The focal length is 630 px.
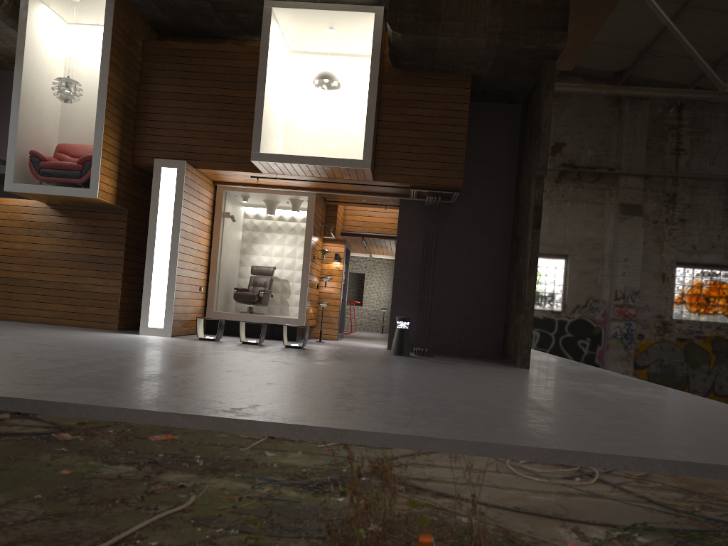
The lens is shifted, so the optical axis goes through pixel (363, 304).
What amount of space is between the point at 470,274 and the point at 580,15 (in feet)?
20.7

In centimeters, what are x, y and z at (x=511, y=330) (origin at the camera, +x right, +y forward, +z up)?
(272, 1159, -47)

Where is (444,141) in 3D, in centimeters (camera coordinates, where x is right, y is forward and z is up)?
(143, 1119, 289)

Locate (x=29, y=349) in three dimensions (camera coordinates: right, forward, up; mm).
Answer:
(-3771, 7100, -507)

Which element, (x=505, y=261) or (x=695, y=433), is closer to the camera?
(x=695, y=433)

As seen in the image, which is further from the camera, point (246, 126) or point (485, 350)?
point (485, 350)

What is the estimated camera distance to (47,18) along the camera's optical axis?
11.0 meters

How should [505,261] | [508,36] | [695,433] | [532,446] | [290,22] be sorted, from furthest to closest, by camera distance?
[505,261]
[290,22]
[508,36]
[695,433]
[532,446]

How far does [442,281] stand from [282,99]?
15.3ft

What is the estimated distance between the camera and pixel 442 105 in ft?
36.7

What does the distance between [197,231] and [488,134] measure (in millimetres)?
6002

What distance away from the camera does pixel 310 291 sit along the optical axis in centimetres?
1295

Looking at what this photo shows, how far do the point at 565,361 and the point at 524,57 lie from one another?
6.47 metres

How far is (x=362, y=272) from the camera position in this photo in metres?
22.1

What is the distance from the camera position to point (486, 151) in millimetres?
12530

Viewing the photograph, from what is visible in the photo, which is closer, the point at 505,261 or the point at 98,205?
the point at 98,205

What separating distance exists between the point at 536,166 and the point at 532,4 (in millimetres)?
2475

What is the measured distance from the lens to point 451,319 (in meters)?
12.5

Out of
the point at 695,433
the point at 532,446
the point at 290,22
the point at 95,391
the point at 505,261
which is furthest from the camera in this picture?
the point at 505,261

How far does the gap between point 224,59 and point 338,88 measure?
2160 mm

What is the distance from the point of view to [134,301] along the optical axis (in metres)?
12.1

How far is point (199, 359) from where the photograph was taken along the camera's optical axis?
24.8ft

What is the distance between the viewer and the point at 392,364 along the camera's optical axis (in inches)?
361
